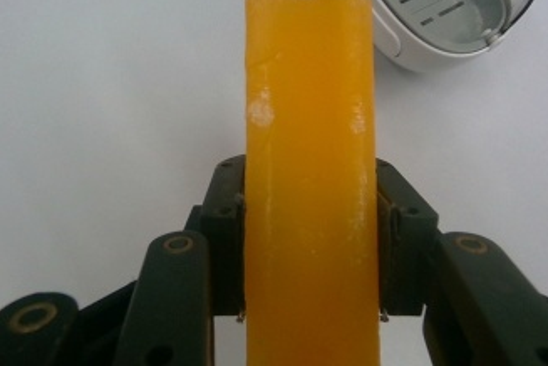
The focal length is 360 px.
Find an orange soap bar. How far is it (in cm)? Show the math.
Location: (309, 175)
Opposite edges: (245, 175), (374, 175)
Span in pixels = 374 - 245 = 129 px
Real span ~ 3.0 cm
Distance from the camera = focal length * real span / span in pixels = 360 * 3.0 / 129 = 8.4 cm
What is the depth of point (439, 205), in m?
0.211
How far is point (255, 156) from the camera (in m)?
0.085
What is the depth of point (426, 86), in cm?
22.5
